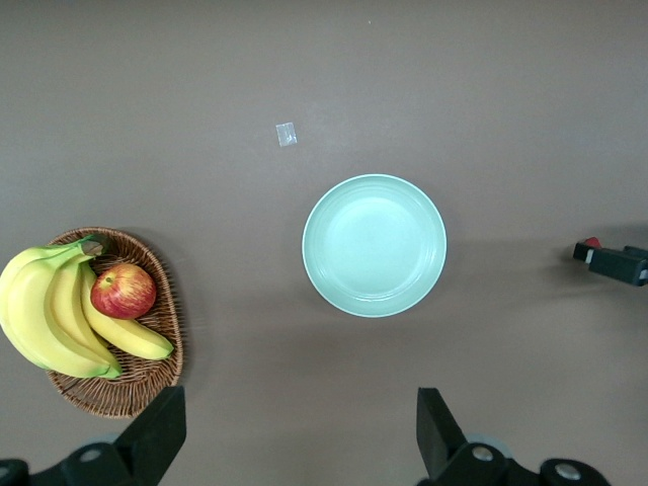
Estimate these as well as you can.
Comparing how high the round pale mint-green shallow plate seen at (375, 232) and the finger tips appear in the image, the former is higher.
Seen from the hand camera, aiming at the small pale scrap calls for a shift up.
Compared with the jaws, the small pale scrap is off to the left.
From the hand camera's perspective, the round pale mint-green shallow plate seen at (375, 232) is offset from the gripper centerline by 5 cm up.
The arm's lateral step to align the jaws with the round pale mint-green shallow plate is 8 cm to the right.
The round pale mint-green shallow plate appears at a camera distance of 56 cm.
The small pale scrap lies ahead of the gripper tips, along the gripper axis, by 40 cm.
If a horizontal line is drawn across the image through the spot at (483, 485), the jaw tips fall above it.
